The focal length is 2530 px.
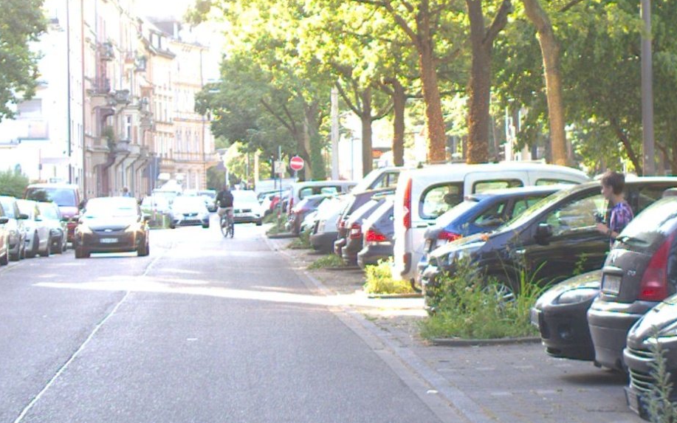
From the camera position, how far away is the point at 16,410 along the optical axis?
17.6 metres

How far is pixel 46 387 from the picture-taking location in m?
19.6

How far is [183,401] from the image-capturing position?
18.3 meters

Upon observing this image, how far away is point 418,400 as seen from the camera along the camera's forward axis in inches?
718

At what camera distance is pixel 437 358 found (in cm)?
2229

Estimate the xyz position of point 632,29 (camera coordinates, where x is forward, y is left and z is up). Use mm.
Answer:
(58994, -6823, 4205)

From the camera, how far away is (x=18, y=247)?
51790 mm

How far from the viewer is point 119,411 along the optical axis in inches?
690

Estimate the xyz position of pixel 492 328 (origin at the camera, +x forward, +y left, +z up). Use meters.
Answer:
(23.94, -1.46, -1.09)

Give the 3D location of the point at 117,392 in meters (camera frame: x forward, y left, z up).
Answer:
(18.96, 1.66, -1.35)

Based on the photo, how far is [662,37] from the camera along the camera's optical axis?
207 feet

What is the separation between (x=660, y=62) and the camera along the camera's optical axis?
63.7 m
